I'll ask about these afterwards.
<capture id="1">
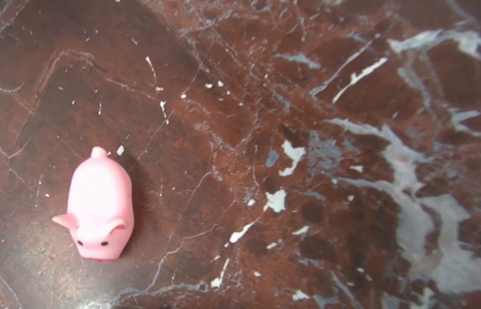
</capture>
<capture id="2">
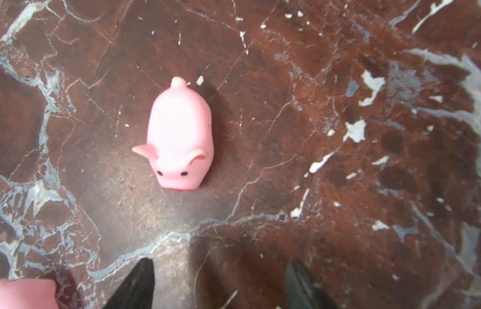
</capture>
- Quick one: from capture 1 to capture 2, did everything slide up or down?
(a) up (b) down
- (a) up
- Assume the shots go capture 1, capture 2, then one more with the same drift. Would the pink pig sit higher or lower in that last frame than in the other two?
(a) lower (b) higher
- (b) higher
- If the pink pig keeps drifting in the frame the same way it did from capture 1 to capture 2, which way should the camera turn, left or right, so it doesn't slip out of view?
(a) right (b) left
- (a) right
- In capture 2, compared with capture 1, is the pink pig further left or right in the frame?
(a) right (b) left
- (a) right
